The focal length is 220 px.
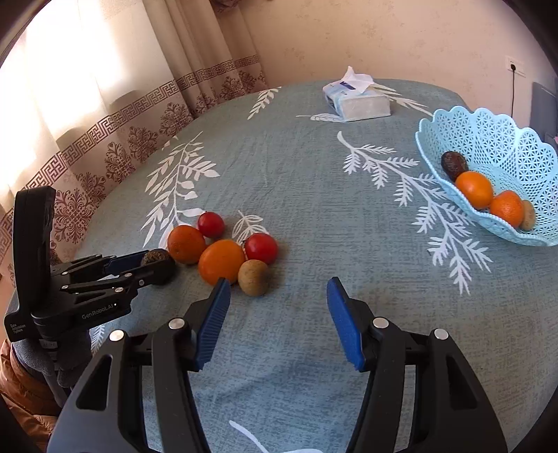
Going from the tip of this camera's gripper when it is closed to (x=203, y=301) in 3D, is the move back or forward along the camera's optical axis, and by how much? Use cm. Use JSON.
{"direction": "back", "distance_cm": 3.7}

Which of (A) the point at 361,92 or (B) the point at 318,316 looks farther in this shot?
(A) the point at 361,92

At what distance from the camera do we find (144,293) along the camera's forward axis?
191 millimetres

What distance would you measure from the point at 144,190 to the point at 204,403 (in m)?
0.384

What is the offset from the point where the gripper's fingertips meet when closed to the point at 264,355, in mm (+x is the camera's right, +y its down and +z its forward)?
(-9, 48, -4)

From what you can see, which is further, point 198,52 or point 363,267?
point 198,52

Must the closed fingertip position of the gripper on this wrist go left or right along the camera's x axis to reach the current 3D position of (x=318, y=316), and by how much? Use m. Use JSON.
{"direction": "right", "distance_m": 0.028}

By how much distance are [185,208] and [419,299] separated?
28.4 cm

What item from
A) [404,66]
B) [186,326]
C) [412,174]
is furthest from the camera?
[404,66]

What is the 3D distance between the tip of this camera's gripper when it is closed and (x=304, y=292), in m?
0.033

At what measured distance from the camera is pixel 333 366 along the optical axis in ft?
0.357

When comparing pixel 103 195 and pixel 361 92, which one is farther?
pixel 103 195

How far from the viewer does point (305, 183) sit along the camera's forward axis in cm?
23.8

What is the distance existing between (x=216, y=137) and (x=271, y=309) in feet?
1.317

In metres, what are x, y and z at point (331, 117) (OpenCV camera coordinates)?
(0.099, -0.200, 0.341)

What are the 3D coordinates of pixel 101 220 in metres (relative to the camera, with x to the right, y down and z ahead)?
(-0.352, -0.018, 0.327)

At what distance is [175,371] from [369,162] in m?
0.262

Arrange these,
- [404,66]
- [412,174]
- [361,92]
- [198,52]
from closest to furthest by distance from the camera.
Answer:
[412,174] < [361,92] < [198,52] < [404,66]

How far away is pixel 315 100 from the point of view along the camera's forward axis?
420 mm

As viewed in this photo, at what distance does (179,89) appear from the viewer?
57.4 centimetres

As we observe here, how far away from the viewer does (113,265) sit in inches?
6.82

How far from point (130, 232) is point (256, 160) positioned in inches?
9.08

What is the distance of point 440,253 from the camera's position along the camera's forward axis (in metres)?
0.135

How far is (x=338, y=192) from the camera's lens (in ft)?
0.700

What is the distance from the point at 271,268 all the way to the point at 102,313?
13.8cm

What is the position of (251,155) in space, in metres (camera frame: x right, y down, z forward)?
(-0.039, -0.114, 0.321)

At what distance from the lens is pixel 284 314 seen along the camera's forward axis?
0.477 ft
